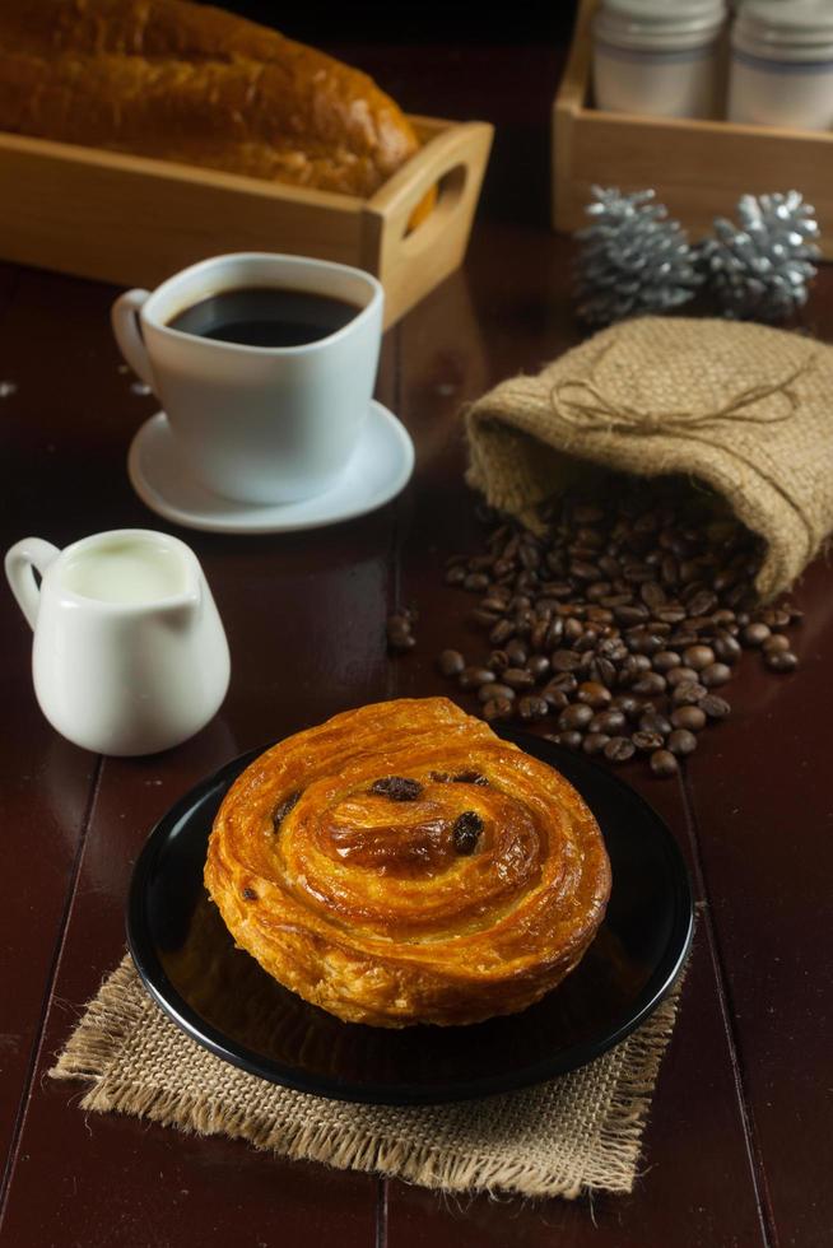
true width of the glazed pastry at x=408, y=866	0.11 metres
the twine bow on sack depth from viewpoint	0.85 metres
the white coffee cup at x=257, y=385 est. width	0.10 metres
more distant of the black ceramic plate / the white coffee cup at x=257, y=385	the white coffee cup
